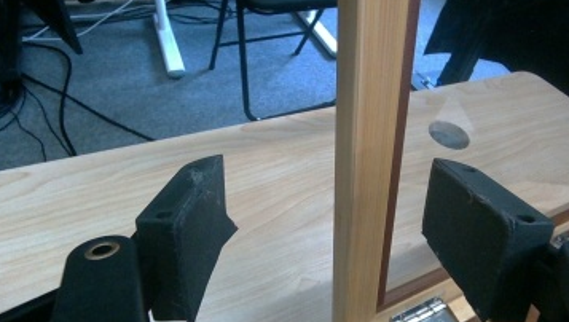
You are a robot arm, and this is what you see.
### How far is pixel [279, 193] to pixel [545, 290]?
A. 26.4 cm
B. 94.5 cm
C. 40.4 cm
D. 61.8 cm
A. 26.4 cm

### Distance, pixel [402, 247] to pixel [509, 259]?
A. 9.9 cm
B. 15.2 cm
A. 9.9 cm

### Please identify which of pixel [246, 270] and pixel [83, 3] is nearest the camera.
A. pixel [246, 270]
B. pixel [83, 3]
A. pixel [246, 270]

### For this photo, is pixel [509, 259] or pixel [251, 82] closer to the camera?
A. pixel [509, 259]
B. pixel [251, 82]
A. pixel [509, 259]

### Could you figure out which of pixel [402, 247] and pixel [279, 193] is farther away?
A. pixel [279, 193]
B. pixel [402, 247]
A. pixel [279, 193]

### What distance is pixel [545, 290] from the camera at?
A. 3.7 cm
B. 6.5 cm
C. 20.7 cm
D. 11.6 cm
B. 6.5 cm

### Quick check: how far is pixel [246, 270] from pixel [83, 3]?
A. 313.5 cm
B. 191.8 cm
B. 191.8 cm

